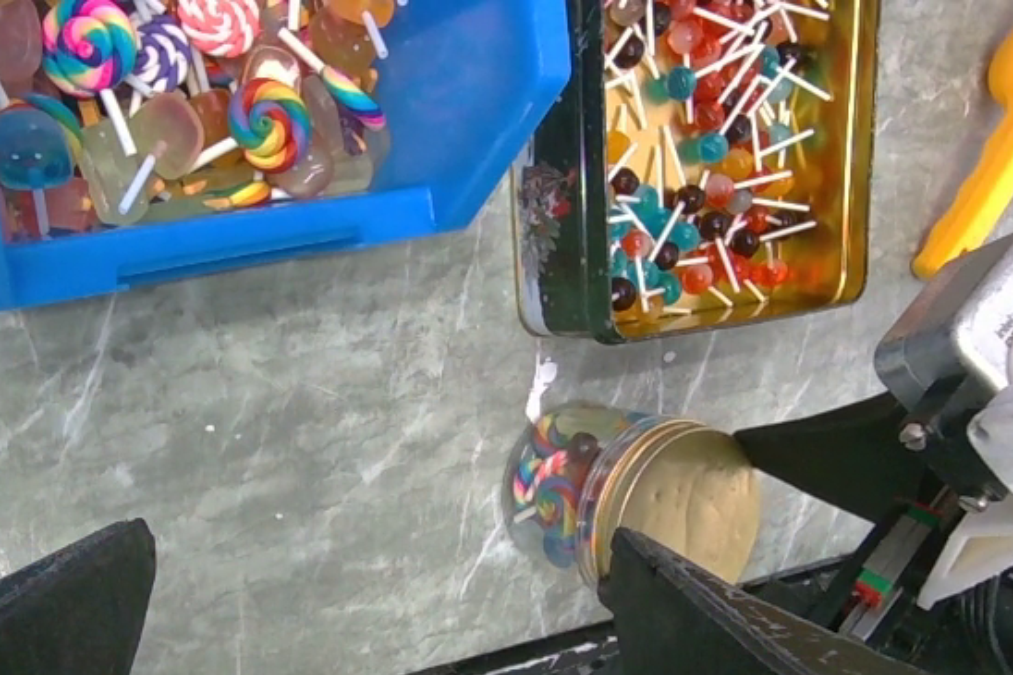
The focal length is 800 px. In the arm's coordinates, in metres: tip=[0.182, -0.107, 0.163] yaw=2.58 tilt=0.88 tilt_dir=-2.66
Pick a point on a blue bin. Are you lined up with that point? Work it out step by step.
Blue bin: at (183, 256)
Going straight down, the gripper lands at: (164, 437)
Gap right in the image ~ -0.007 m, after correcting for the viewing angle (in raw pixels, the point is right of the landing spot)
Gap up in the image ~ 0.058 m
Image right, in the arm's axes = (cos(yaw), sin(yaw)) = (cos(2.58), sin(2.58)) = (-0.846, 0.533)
Image up, in the arm's axes = (-sin(yaw), cos(yaw)) = (-0.533, -0.846)
Move = gap right * image right + gap up * image up = -0.007 * (-0.846, 0.533) + 0.058 * (-0.533, -0.846) = (-0.025, -0.053) m
New position = tip + move = (0.182, -0.107) + (-0.025, -0.053) = (0.157, -0.160) m
Distance to move = sqrt((-0.025)**2 + (-0.053)**2) = 0.059 m
Lined up (within 0.02 m)? 0.059 >= 0.02, so no
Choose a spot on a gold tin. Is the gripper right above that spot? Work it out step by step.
Gold tin: at (553, 222)
Going straight down, the gripper lands at: (164, 437)
Gap right in the image ~ 0.147 m
Gap up in the image ~ 0.080 m
Image right, in the arm's axes = (cos(yaw), sin(yaw)) = (cos(2.58), sin(2.58)) = (-0.846, 0.533)
Image up, in the arm's axes = (-sin(yaw), cos(yaw)) = (-0.533, -0.846)
Move = gap right * image right + gap up * image up = 0.147 * (-0.846, 0.533) + 0.080 * (-0.533, -0.846) = (-0.167, 0.011) m
New position = tip + move = (0.182, -0.107) + (-0.167, 0.011) = (0.015, -0.096) m
Distance to move = sqrt((-0.167)**2 + 0.011**2) = 0.167 m
Lined up (within 0.02 m)? 0.167 >= 0.02, so no
